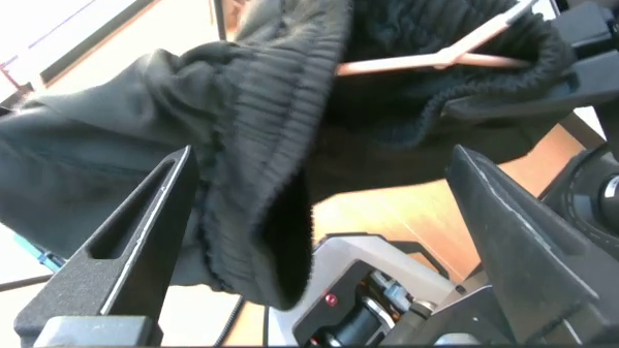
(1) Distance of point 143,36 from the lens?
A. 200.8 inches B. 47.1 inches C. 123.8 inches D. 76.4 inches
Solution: B
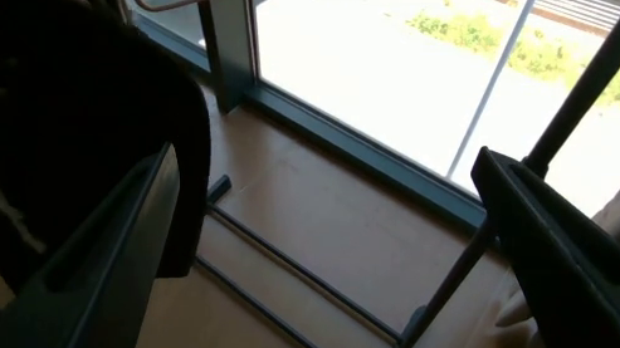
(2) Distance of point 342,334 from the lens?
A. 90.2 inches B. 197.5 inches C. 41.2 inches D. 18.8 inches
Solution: C
